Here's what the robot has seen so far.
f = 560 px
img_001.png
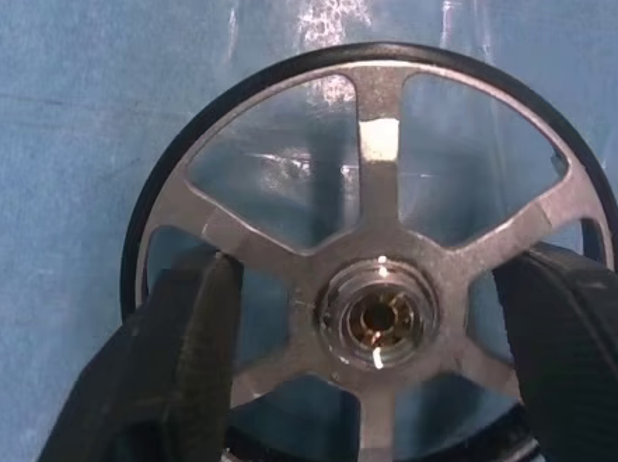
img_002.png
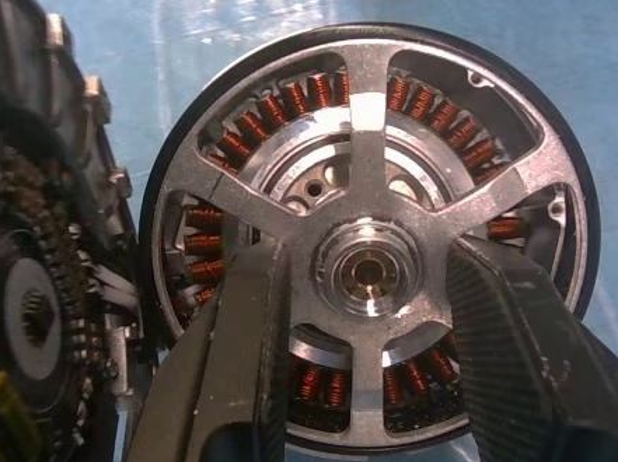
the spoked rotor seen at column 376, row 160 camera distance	4 inches.
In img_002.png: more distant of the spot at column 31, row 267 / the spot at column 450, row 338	The spot at column 450, row 338.
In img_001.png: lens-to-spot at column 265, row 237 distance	4 inches.
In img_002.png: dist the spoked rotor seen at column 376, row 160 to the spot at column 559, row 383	2 inches.
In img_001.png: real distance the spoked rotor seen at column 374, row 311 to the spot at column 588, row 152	2 inches.
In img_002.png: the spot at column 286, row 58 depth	4 inches.
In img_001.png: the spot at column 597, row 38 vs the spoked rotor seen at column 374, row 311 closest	The spoked rotor seen at column 374, row 311.
